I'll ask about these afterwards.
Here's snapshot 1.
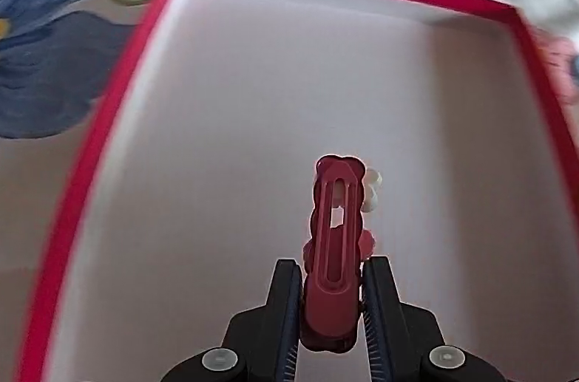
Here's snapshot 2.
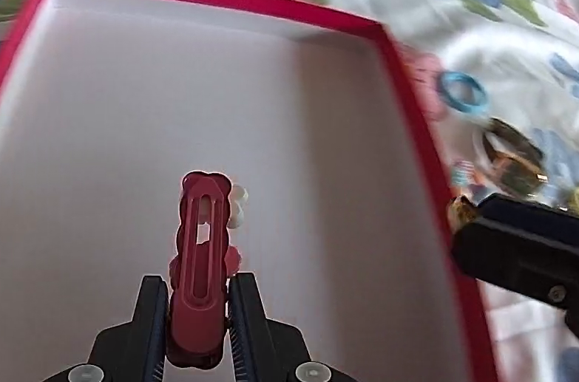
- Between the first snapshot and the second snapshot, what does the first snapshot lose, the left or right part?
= right
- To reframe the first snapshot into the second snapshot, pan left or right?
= right
